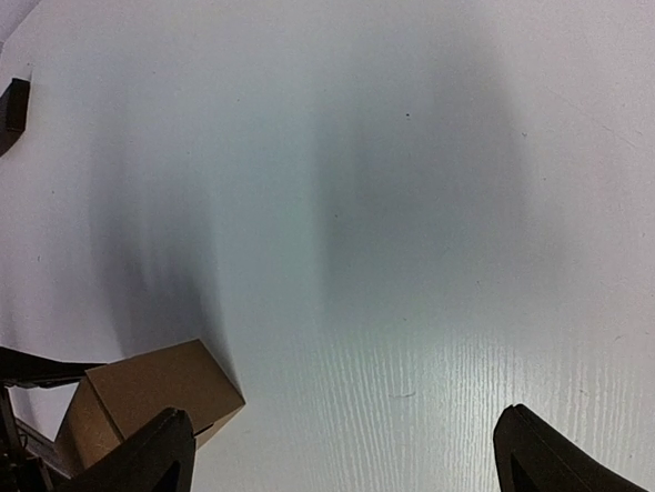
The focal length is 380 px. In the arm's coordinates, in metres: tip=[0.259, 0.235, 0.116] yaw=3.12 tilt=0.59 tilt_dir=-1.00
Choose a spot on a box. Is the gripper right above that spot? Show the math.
Box: pixel (119, 394)
Going straight down, the gripper lands at: (421, 334)
Gap right in the picture ≈ -0.153 m
Gap up in the picture ≈ -0.033 m
Picture right, in the arm's axes = (cos(yaw), sin(yaw)) = (cos(3.12), sin(3.12)) = (-1.000, 0.022)
Picture up, in the arm's axes = (-sin(yaw), cos(yaw)) = (-0.022, -1.000)
Move = gap right × picture right + gap up × picture up = -0.153 × (-1.000, 0.022) + (-0.033) × (-0.022, -1.000) = (0.154, 0.030) m
Goal = tip + move = (0.259, 0.235) + (0.154, 0.030) = (0.413, 0.265) m
Distance to move = √(0.154² + 0.030²) = 0.157 m
Lined up (within 0.02 m)? 0.157 ≥ 0.02, so no
